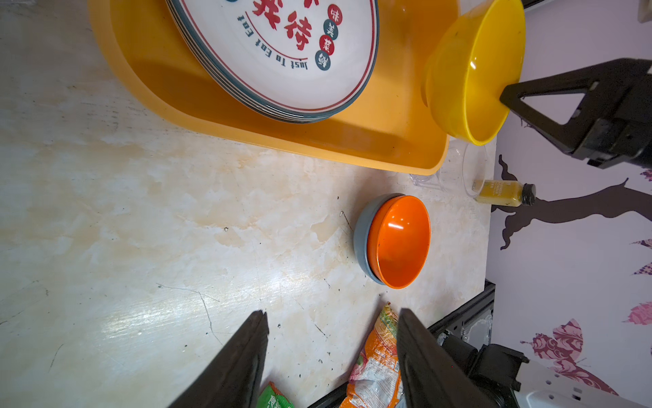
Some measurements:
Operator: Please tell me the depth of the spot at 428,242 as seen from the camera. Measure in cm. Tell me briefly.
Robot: Relative to the camera, the spot at 428,242 sits at a depth of 33.1 centimeters.
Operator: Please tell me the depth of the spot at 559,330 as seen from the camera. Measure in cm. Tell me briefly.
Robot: Relative to the camera, the spot at 559,330 sits at a depth of 57.4 centimeters.
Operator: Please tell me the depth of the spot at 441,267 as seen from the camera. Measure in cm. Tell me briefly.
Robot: Relative to the camera, the spot at 441,267 sits at a depth of 48.0 centimeters.
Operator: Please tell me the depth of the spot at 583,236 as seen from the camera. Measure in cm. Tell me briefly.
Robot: Relative to the camera, the spot at 583,236 sits at a depth of 53.7 centimeters.
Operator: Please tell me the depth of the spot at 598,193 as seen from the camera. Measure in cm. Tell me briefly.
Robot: Relative to the camera, the spot at 598,193 sits at a depth of 51.5 centimeters.
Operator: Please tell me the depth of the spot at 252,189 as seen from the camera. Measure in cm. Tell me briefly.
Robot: Relative to the camera, the spot at 252,189 sits at a depth of 23.2 centimeters.
